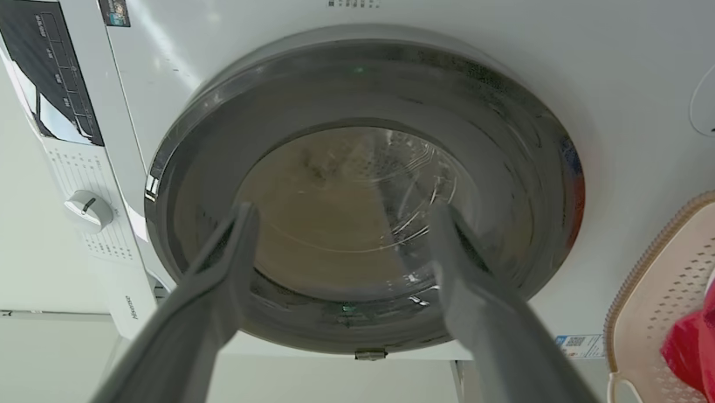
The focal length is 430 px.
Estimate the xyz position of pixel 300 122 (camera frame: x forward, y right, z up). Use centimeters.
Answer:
(40.2, -5.5, 7.4)

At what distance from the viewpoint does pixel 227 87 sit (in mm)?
358

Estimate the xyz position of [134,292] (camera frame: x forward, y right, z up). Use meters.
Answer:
(0.619, -0.329, -0.133)

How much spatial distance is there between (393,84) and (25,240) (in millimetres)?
1443

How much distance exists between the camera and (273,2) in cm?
36.7

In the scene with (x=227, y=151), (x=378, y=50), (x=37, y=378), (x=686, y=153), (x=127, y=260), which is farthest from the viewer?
(x=37, y=378)

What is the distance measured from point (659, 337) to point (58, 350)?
1.614 meters

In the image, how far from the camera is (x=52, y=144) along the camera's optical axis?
468mm

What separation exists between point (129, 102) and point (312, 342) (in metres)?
0.402

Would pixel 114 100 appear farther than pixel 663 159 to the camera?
No

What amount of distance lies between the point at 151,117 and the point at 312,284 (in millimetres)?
311

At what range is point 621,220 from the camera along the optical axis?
54.8cm

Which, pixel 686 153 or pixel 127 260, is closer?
pixel 686 153

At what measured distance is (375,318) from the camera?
24.89 inches

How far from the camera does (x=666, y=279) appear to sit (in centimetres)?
51.9

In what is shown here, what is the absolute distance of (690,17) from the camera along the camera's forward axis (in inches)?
15.61

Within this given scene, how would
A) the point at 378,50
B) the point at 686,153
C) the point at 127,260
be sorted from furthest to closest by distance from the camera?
the point at 127,260
the point at 686,153
the point at 378,50

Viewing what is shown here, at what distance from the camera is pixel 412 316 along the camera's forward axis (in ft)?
2.028

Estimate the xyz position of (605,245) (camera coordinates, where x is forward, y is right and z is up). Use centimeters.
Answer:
(57.5, 31.9, -5.6)

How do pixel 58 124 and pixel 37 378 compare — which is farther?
pixel 37 378

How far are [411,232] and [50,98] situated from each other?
1.482 feet

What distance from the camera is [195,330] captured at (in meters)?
0.076

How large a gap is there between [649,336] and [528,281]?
0.178 m
